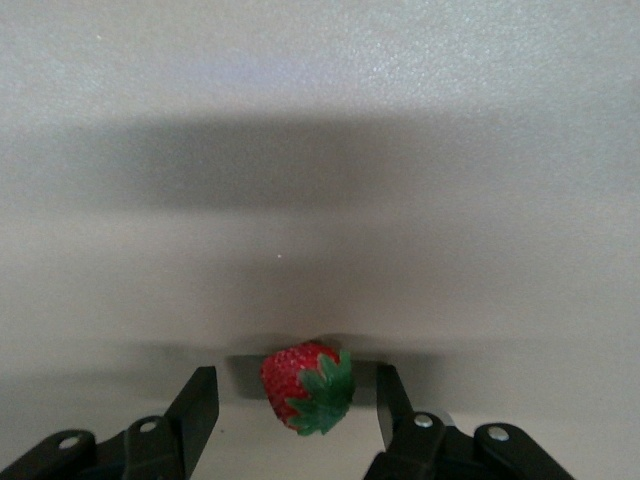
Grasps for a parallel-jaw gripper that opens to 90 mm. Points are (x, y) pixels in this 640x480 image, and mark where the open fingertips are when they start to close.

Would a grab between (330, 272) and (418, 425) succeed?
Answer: No

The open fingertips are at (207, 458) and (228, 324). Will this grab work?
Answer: No

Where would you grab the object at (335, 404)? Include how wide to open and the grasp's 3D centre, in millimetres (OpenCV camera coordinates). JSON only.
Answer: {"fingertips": [[234, 363], [382, 382]], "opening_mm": 57, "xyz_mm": [-6, 50, 147]}

